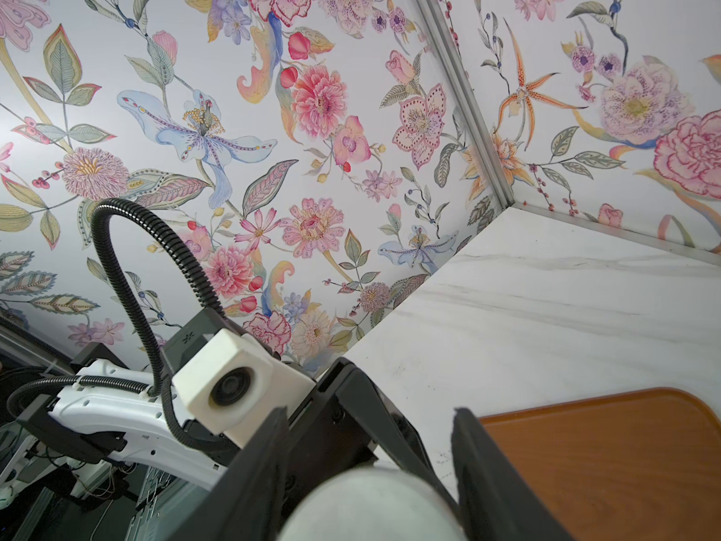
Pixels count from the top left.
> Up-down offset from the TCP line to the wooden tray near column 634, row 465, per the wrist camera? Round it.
Down: 27 cm.
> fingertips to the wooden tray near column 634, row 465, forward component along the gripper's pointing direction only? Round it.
16 cm.
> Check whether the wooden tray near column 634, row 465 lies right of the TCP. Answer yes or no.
Yes.
